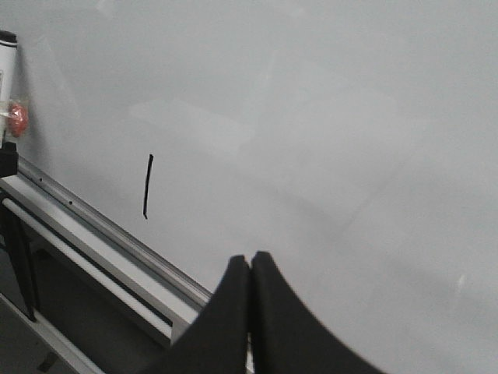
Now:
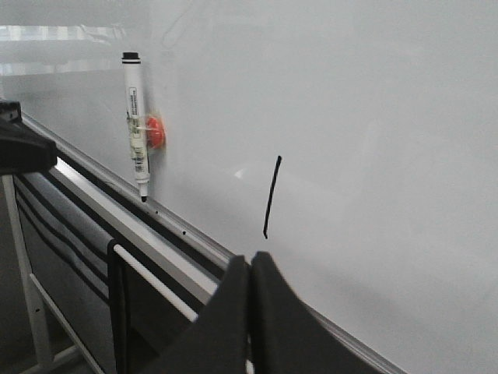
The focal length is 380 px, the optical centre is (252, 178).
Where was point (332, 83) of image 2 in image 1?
[190, 105]
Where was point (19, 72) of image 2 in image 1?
out of view
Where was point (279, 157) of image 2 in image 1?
[151, 155]
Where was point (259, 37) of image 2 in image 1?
[121, 43]
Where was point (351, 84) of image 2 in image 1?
[205, 110]
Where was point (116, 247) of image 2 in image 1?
[5, 201]
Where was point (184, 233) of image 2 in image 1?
[71, 203]
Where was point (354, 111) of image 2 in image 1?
[209, 133]
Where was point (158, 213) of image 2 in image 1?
[42, 181]
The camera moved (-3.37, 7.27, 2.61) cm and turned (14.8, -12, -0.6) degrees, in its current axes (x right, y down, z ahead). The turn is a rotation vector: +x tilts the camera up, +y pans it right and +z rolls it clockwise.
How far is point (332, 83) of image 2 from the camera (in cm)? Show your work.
In image 1: (190, 105)
Lens distortion: small
Corrected for the turn = (190, 105) rotated by (-14.8, 12, 0.6) degrees = (271, 204)
Parallax in y = 204 - 83 = 121 px
Pixels from centre = 204 - 178 = 26 px
Depth = (focal length * move down - pixels from centre * move ahead) / parallax = (380 * 7.27 - 26 * 2.61) / 121 = (2762.6 - 67.86) / 121 = 2694.74 / 121 = 22.3 cm
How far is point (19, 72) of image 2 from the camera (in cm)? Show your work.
In image 1: out of view, so can't triangulate
Depth by eye ~ 62.6 cm
